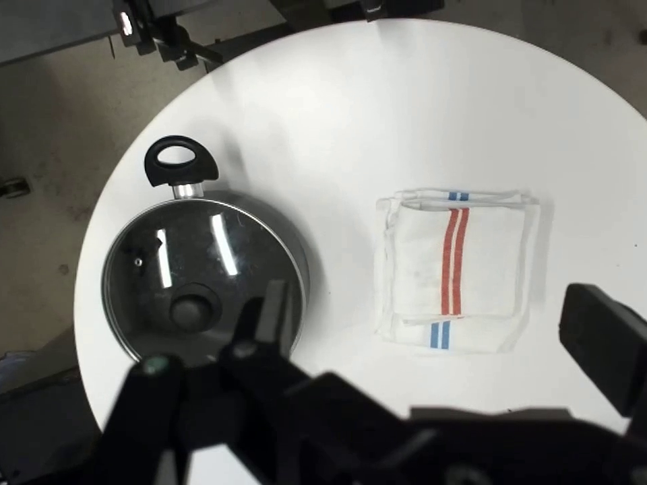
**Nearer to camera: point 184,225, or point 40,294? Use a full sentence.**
Looking at point 184,225 and point 40,294, the camera sits closer to point 184,225.

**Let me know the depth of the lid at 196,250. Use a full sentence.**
The picture puts the lid at 196,250 at a depth of 0.637 m.

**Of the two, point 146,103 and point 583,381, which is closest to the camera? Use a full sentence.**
Out of point 146,103 and point 583,381, closest to the camera is point 583,381.

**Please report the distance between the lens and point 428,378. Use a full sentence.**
The distance between the camera and point 428,378 comes out to 0.707 m.

